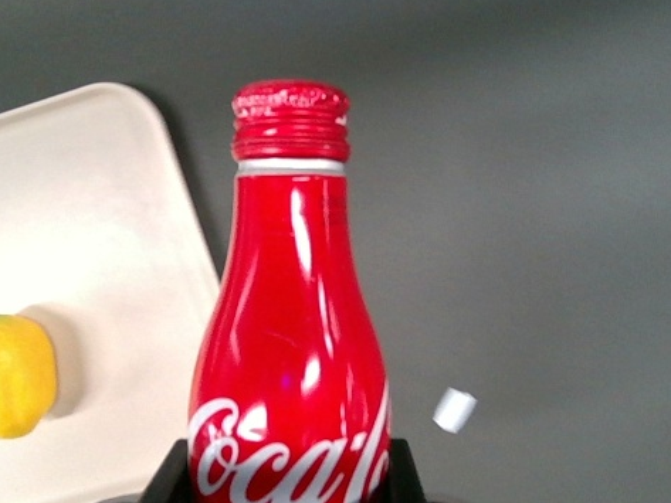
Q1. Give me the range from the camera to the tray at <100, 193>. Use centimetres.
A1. 34.2

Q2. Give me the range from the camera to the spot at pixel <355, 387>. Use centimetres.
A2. 12.4

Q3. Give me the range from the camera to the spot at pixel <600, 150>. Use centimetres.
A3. 34.8

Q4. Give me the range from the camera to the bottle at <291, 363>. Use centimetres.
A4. 11.9

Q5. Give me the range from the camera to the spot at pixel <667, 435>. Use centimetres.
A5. 38.3

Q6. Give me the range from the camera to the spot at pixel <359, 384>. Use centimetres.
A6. 12.4

